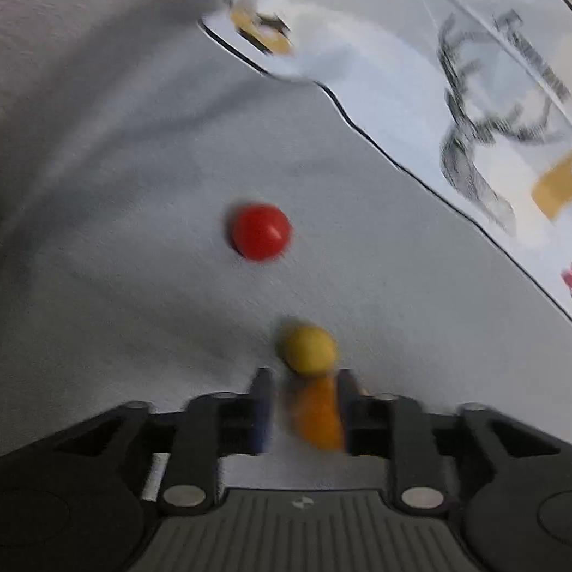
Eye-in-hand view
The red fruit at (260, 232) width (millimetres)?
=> About 34 mm.
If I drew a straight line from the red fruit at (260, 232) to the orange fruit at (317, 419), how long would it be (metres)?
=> Looks like 0.099 m.
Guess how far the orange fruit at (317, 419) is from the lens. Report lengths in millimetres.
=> It's roughly 194 mm from the lens.
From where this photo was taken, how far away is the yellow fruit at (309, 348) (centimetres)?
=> Around 20.8 cm.
